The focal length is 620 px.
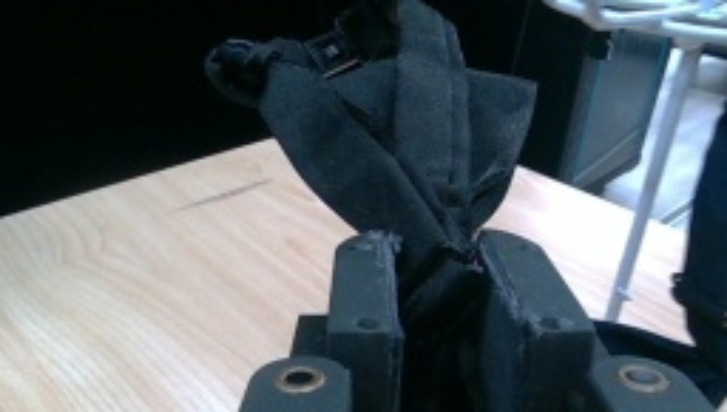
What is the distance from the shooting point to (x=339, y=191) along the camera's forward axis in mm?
116

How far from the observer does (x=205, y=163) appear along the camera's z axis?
56.2 cm

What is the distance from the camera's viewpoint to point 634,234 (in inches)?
9.52

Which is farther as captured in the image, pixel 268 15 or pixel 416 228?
pixel 268 15

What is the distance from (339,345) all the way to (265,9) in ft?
4.244

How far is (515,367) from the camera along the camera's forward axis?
76 millimetres

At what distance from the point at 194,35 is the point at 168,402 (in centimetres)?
99.5

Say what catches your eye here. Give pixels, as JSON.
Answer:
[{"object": "black bow tie", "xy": [410, 98]}]

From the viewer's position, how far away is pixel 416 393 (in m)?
0.093

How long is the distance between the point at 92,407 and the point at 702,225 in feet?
0.933

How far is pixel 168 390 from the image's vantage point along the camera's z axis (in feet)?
1.037

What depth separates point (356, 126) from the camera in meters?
0.114

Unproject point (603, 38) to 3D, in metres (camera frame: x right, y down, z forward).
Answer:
(0.558, -0.388, 1.443)

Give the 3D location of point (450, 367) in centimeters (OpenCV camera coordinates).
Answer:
(1.4, 2.5, 9.5)

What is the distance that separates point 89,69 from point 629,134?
1.538 meters

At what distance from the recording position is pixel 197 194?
0.509m

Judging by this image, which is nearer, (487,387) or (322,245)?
(487,387)

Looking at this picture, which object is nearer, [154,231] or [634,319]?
[634,319]
